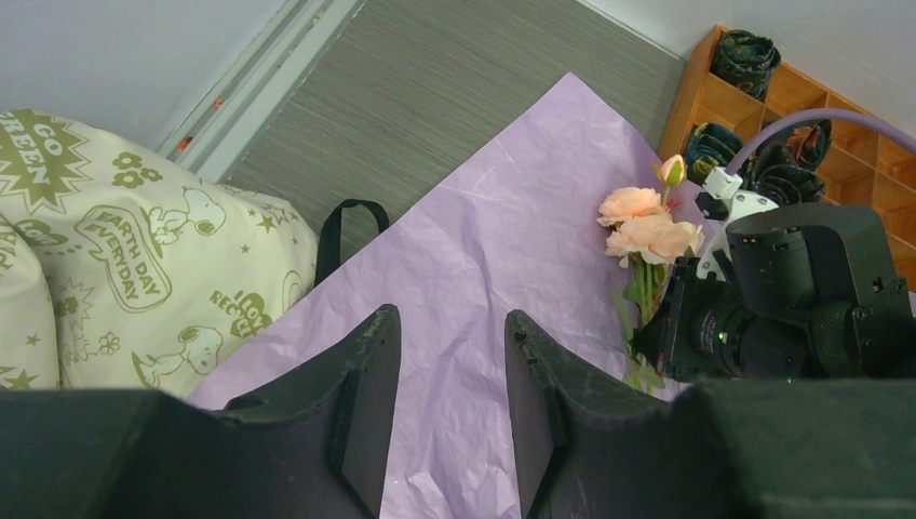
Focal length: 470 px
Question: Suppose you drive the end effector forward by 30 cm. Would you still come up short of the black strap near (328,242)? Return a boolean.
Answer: false

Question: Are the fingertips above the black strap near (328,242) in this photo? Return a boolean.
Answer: false

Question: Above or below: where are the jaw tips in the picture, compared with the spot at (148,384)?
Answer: above

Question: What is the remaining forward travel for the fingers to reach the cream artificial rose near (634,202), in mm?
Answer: 263

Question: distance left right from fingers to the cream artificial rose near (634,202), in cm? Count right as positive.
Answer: 18.0

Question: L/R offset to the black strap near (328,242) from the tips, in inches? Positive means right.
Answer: -4.1

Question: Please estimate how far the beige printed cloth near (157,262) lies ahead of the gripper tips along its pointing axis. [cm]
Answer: 10.5

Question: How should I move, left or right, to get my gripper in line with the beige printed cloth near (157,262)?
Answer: left

